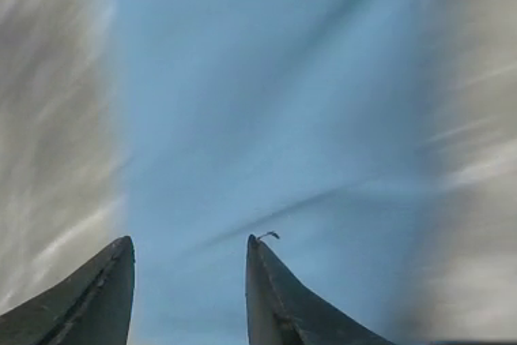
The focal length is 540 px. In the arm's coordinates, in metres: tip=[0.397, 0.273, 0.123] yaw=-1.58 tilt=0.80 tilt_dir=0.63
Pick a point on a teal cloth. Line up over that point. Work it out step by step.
Teal cloth: pixel (279, 57)
Where the gripper would land: (325, 173)
Error right in the picture ≈ -0.023 m
Error up in the picture ≈ 0.050 m
Picture right, in the arm's axes = (cos(yaw), sin(yaw)) = (cos(-1.58), sin(-1.58)) = (-0.009, -1.000)
Picture up, in the arm's axes = (-sin(yaw), cos(yaw)) = (1.000, -0.009)
Move = error right × picture right + error up × picture up = -0.023 × (-0.009, -1.000) + 0.050 × (1.000, -0.009) = (0.050, 0.023) m
New position = tip + move = (0.397, 0.273) + (0.050, 0.023) = (0.447, 0.296) m
Distance to move = √(0.050² + 0.023²) = 0.055 m
Lined up already (within 0.02 m)? 0.055 ≥ 0.02, so no
